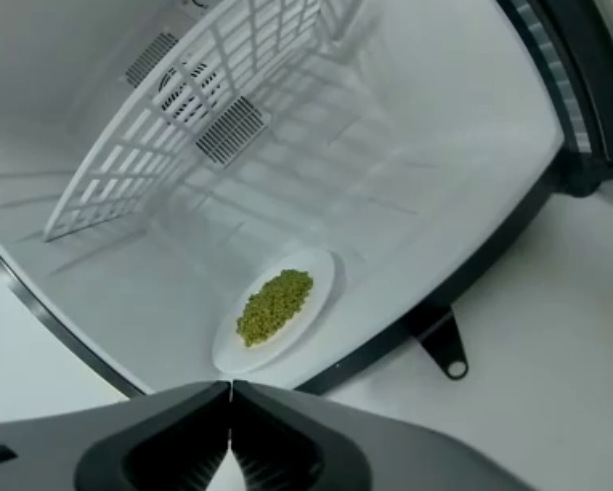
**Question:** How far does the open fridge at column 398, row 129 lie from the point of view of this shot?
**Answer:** 319 millimeters.

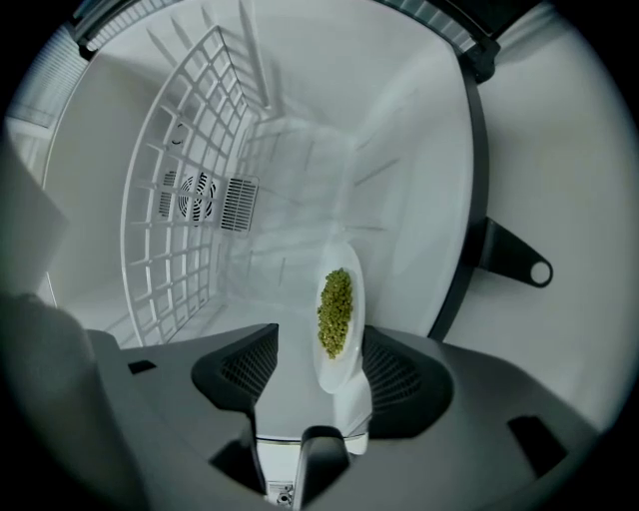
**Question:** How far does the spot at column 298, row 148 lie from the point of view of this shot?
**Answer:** 223 millimeters.

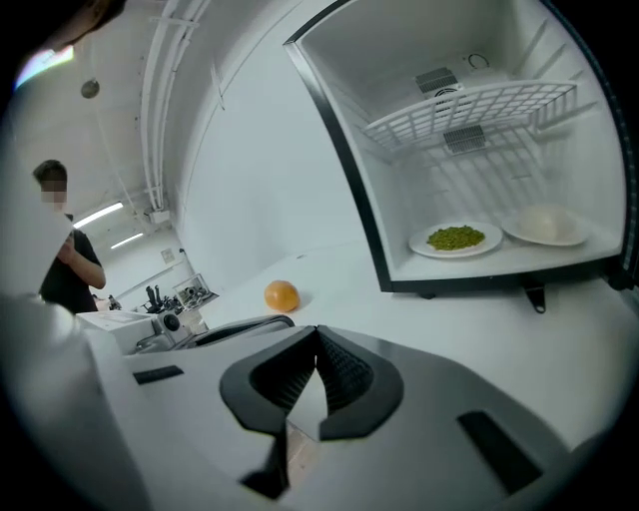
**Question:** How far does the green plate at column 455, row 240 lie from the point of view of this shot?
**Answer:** 181 millimeters.

